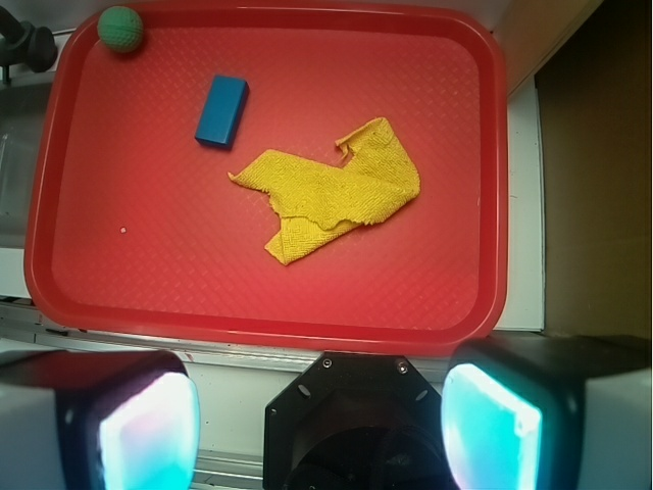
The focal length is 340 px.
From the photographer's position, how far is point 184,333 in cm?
27.7

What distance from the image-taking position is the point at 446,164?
29.5cm

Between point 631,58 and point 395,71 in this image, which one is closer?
point 631,58

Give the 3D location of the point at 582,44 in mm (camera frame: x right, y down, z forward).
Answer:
(215, -162, 237)

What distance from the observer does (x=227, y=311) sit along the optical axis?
28.7 cm

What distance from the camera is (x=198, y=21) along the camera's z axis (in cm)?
30.6

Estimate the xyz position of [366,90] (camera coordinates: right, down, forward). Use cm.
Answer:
(5.1, -14.5, 30.1)

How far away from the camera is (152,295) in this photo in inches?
11.39

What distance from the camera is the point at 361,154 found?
285 mm

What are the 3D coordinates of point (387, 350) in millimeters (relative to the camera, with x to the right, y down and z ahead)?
(62, 81, 270)

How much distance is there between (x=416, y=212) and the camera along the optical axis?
0.956ft

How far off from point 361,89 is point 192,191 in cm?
17.8

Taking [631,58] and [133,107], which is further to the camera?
[133,107]

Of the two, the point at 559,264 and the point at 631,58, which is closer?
the point at 631,58

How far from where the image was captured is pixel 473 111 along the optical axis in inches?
11.75

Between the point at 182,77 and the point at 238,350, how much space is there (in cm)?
25.6

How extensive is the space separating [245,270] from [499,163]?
23.5cm

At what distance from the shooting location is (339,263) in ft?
0.947

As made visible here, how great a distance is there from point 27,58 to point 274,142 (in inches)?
11.10

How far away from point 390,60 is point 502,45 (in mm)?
102

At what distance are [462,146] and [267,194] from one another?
179mm
